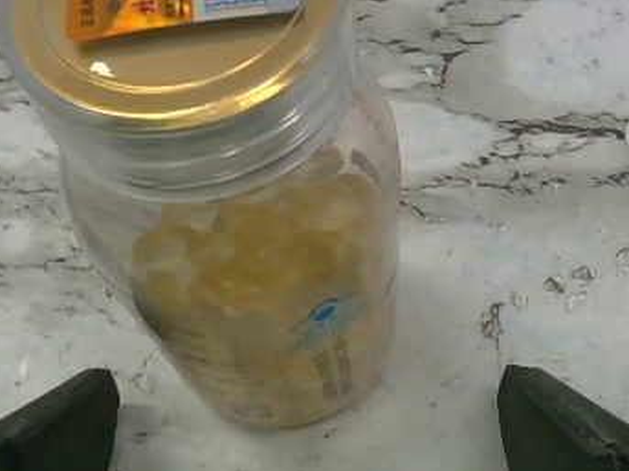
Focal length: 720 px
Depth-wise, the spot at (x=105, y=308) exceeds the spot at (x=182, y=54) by 9 centimetres.
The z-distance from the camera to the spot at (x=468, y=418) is 15 centimetres.
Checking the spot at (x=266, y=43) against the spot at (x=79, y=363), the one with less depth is the spot at (x=266, y=43).
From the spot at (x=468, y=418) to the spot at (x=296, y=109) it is 9 centimetres.
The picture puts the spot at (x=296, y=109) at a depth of 8 centimetres.
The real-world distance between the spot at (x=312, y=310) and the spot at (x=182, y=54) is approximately 4 centimetres.
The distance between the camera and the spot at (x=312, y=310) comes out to 11 centimetres.
